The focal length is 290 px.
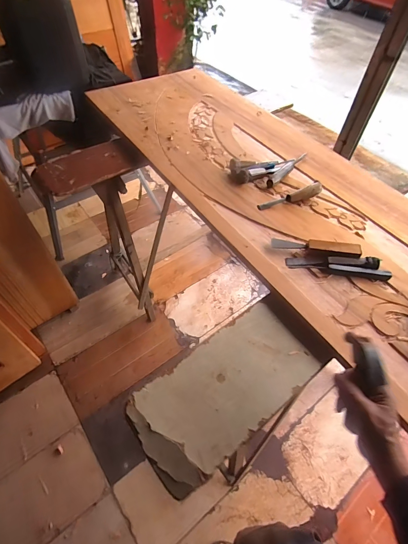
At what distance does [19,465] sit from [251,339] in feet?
4.049

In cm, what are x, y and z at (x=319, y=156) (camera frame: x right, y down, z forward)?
(40.8, -40.6, 102.8)

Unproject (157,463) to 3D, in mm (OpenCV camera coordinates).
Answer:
(-80, 331, 506)

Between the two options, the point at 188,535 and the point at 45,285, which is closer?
the point at 188,535

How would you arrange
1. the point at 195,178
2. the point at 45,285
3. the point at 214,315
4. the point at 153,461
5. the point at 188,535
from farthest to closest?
1. the point at 214,315
2. the point at 45,285
3. the point at 188,535
4. the point at 195,178
5. the point at 153,461

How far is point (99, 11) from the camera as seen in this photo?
212.1cm

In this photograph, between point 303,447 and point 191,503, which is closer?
point 191,503

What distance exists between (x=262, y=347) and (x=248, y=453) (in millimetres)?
695

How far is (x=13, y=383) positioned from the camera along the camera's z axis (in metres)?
1.361

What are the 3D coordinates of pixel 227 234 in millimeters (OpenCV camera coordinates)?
(64, -101, 792)

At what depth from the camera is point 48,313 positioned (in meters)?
1.547

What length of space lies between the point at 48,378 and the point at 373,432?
1.440 m

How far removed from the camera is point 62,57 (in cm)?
121.7

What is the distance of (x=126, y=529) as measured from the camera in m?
1.104

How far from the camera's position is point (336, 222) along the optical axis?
2.776 ft

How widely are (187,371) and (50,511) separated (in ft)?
3.458

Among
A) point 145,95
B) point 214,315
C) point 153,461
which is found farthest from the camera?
point 214,315

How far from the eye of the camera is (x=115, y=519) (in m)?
1.126

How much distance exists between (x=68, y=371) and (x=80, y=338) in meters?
0.186

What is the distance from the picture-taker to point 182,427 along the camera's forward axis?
21.03 inches

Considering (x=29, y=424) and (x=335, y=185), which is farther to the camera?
(x=29, y=424)

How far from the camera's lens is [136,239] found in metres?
1.979

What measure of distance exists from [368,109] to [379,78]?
13.2cm
